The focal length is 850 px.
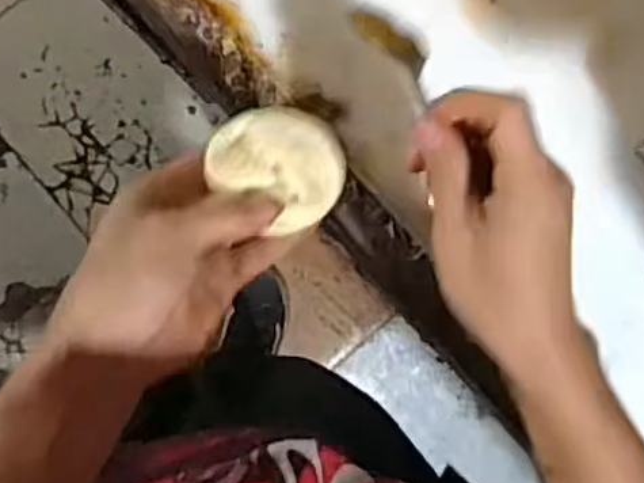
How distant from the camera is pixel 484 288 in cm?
37.9

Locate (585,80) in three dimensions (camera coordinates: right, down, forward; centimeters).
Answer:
(15.9, -9.9, 51.6)

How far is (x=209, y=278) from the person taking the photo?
1.305 ft

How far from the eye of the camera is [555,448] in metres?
0.39

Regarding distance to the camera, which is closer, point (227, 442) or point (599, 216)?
point (599, 216)

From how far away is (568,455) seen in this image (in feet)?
1.27

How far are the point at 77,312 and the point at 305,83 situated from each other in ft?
0.65

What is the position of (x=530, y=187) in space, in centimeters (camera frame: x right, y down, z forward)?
(8.9, -2.4, 36.5)

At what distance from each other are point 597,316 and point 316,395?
2.899ft

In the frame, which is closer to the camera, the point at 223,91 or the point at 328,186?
the point at 328,186

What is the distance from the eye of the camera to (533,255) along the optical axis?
1.225 feet

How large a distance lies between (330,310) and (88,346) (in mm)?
1049

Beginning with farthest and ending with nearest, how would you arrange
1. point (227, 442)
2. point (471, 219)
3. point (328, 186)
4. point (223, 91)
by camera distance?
point (227, 442) → point (223, 91) → point (328, 186) → point (471, 219)

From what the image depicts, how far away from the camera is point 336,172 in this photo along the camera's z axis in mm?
416

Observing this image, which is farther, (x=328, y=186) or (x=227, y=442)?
(x=227, y=442)

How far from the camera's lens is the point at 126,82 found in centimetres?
132.1

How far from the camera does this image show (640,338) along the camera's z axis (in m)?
0.52

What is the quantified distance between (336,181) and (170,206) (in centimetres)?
8.3

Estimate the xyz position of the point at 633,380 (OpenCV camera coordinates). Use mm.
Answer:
(184, 81, 520)

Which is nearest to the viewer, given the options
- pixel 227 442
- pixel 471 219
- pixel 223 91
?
pixel 471 219

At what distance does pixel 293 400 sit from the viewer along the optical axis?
1.37m

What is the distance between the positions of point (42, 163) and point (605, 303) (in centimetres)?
103.1

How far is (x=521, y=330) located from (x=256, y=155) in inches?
5.71
